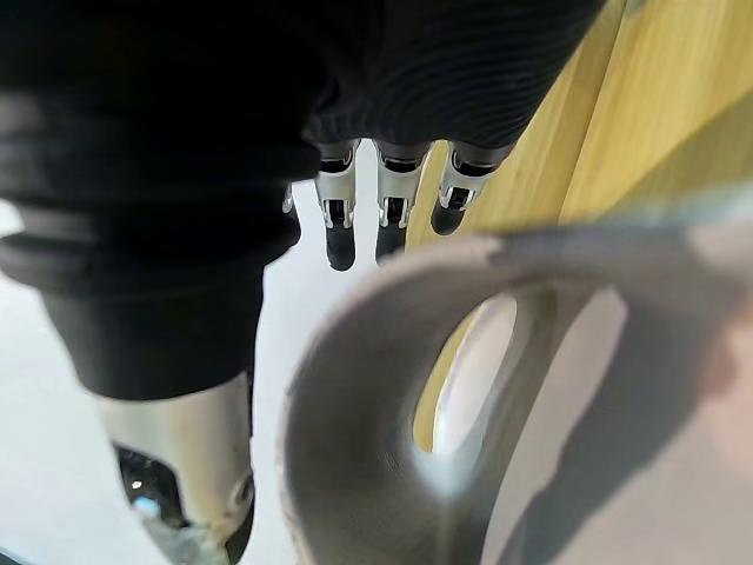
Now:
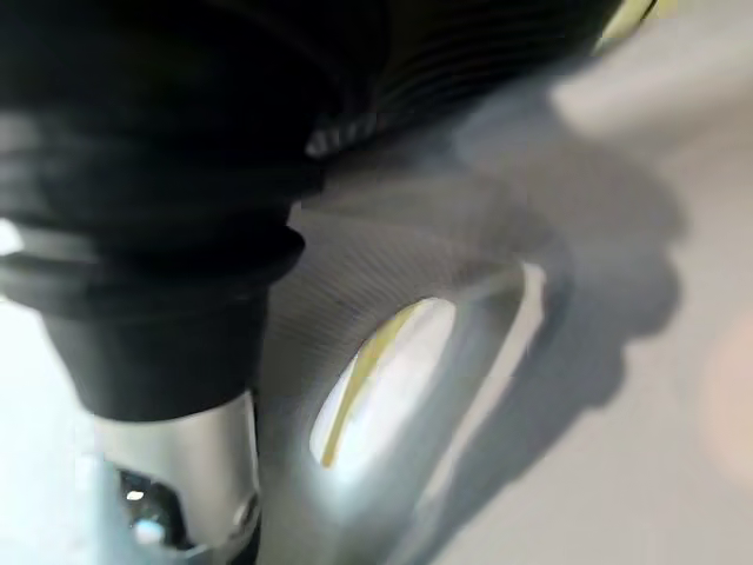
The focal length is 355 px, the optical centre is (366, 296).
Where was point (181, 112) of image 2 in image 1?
on the gripper
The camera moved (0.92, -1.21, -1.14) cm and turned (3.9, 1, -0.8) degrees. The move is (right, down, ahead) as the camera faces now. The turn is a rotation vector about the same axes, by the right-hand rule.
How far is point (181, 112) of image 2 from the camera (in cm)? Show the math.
In image 1: it moves with the camera, so can't triangulate
Depth by eye ≈ 4.0 cm
